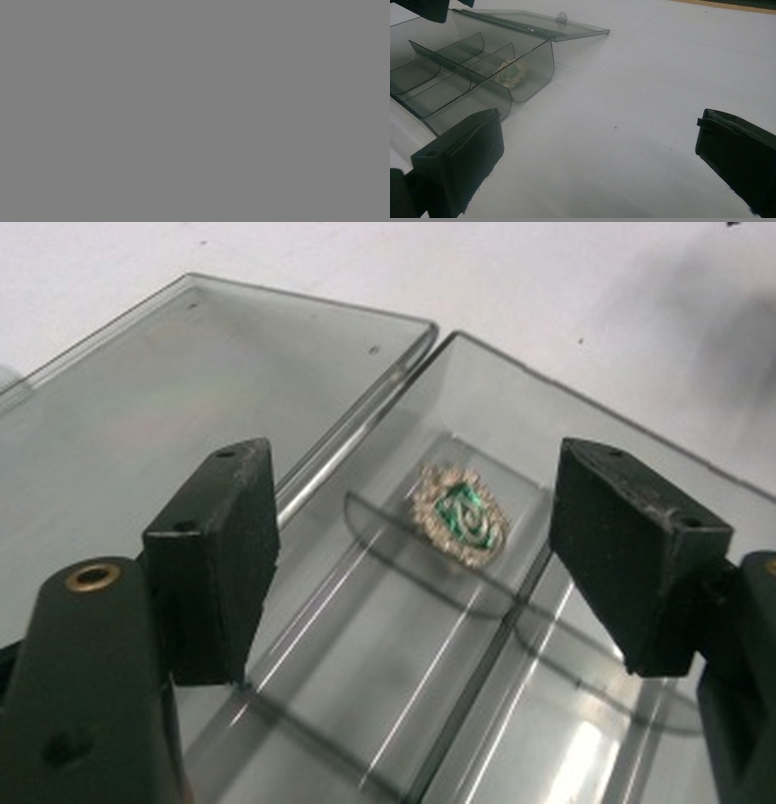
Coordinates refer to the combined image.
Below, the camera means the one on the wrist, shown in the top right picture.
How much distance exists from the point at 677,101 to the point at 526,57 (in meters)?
0.14

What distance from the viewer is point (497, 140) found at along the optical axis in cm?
8.0

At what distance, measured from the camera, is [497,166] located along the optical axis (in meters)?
0.14

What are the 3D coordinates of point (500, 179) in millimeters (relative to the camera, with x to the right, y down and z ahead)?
(-56, 49, 135)

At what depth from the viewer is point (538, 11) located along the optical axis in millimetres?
362

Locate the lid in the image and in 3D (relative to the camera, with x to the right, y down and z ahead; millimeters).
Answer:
(540, 23), at (-68, -137, 319)

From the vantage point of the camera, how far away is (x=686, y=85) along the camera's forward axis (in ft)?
0.66

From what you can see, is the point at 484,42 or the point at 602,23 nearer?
the point at 484,42

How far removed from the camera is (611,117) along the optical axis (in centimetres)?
17.3

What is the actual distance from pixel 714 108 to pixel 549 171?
0.508 feet

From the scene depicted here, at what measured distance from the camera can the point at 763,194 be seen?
61 mm

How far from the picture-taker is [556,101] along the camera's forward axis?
0.620ft

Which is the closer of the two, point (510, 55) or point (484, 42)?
point (510, 55)

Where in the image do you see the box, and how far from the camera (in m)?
(527, 59), 0.170 m

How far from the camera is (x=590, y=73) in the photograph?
219 mm

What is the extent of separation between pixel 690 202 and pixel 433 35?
334mm

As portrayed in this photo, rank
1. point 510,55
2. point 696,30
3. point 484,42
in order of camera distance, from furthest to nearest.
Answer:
1. point 696,30
2. point 484,42
3. point 510,55

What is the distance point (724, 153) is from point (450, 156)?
91 millimetres

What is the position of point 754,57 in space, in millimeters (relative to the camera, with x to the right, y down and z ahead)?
(207, -62, 237)
